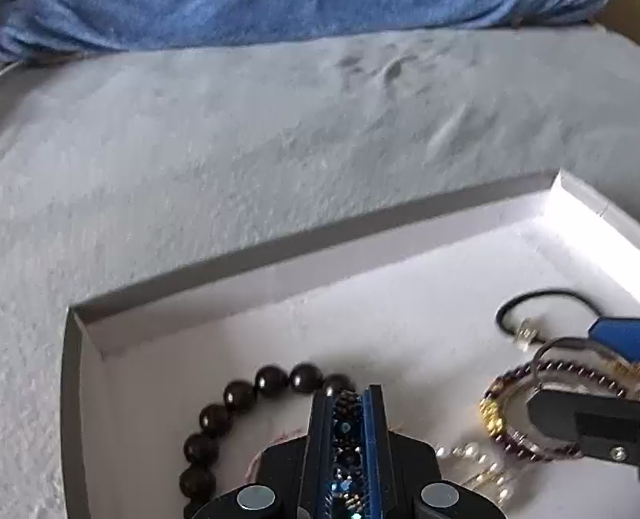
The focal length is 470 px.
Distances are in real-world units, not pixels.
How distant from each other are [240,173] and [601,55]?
2.292 feet

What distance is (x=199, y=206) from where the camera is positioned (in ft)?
1.066

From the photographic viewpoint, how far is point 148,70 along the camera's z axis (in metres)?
0.610

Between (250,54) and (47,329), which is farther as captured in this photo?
(250,54)

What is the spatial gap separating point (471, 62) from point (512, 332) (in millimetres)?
485

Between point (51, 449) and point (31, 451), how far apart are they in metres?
0.012

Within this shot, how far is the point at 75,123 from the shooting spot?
18.50 inches

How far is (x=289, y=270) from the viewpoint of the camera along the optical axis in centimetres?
23.5

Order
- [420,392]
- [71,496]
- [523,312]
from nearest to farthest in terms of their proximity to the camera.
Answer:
[71,496]
[420,392]
[523,312]

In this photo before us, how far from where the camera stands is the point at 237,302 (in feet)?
0.764

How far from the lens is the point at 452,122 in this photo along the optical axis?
1.379 ft

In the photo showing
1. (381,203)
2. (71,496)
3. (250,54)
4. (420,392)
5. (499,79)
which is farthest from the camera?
(250,54)

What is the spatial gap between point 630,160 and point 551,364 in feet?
0.958

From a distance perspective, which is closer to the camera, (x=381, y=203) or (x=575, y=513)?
(x=575, y=513)

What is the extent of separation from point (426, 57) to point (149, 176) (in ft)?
1.372

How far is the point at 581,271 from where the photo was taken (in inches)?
9.74

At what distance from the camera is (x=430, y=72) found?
1.758 feet

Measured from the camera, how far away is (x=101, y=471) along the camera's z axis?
0.521 ft

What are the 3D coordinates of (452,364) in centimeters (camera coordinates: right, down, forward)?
(6.1, 4.8, 20.7)

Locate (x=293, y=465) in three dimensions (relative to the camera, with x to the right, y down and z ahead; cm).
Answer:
(-0.6, 4.1, 8.8)

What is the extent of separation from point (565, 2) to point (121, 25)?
83.7 cm

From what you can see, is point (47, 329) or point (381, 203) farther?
point (381, 203)

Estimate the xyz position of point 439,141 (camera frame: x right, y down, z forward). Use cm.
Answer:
(10.1, -10.2, 38.8)
